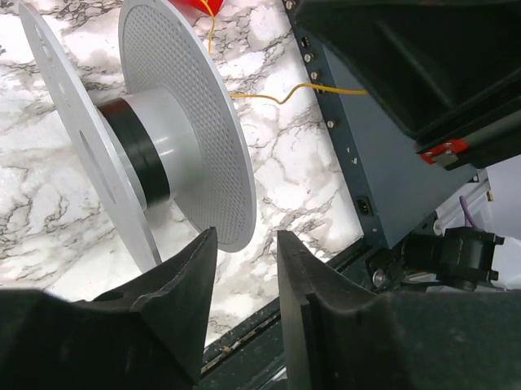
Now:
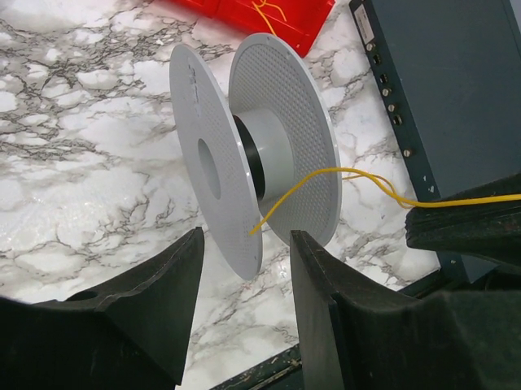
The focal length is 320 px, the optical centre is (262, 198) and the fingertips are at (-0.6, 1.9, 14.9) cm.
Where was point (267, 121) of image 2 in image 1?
[164, 105]
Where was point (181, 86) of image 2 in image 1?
[42, 60]
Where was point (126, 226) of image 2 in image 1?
[3, 235]
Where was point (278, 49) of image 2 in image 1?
[168, 17]
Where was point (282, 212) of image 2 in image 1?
[196, 204]
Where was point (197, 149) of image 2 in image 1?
[81, 141]
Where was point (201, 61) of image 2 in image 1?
[51, 33]
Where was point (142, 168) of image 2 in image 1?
[17, 161]
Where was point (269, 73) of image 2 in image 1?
[162, 45]
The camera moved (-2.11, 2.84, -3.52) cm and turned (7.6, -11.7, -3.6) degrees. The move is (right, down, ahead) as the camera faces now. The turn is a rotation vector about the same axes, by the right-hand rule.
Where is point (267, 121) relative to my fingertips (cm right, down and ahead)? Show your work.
In image 1: (164, 105)
Lens distortion: small
Without the rotation = (164, 105) rotated by (-7.6, 11.7, 3.6) degrees = (238, 149)
Disparity in x = 238 - 267 = -29 px
Pixels from centre = 238 - 262 = -24 px
Depth = (focal length · move right - pixels from centre · move ahead) / disparity = (320 · (-2.11) - (-24) · (-3.52)) / (-29) = (-675.2 - 84.48) / (-29) = -759.68 / (-29) = 26.2 cm
Right of the camera = (x - centre x) · depth / focal length = (267 - 262) · 26.2 / 320 = 0.4 cm
Down from the camera = (y - centre y) · depth / focal length = (121 - 198) · 26.2 / 320 = -6.3 cm
From the fingertips = (right, down, depth) - fingertips = (0.4, -6.3, 26.2) - (-0.6, 1.9, 14.9) = (1.0, -8.2, 11.3) cm
Would closing now pinch that exact spot? no
